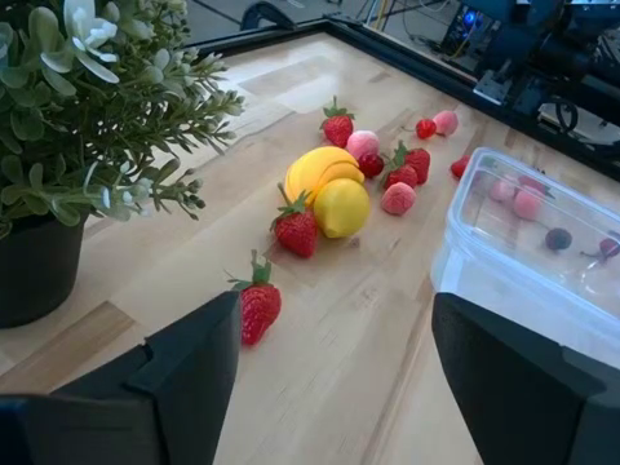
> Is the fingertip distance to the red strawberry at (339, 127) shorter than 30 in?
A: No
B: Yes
B: Yes
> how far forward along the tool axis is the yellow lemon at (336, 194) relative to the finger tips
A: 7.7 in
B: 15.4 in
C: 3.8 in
A: 7.7 in
